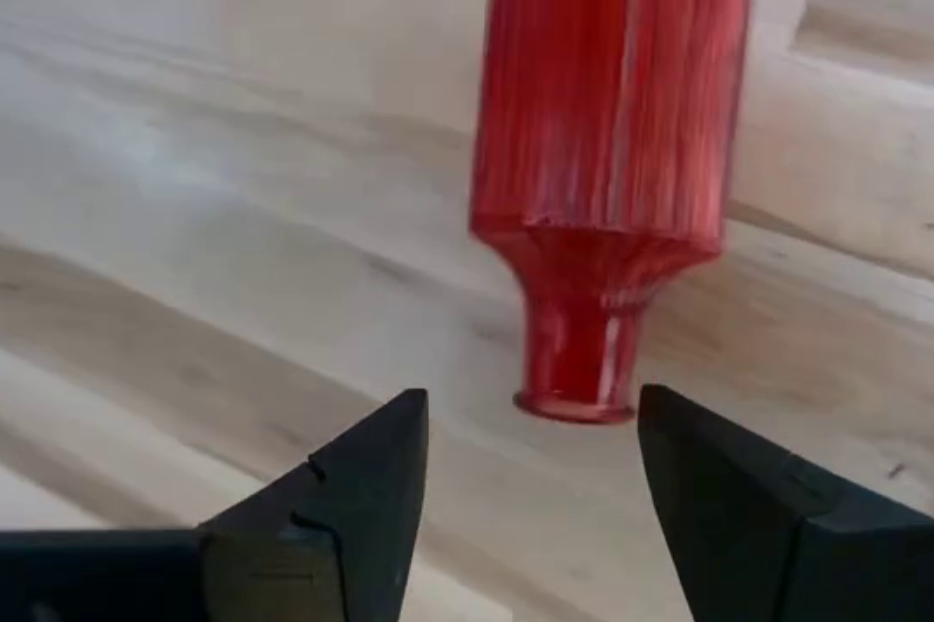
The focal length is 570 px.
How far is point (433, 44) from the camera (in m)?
0.17
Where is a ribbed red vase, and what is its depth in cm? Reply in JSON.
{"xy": [612, 75], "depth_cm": 10.3}
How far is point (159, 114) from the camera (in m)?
0.20
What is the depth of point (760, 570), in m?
0.07
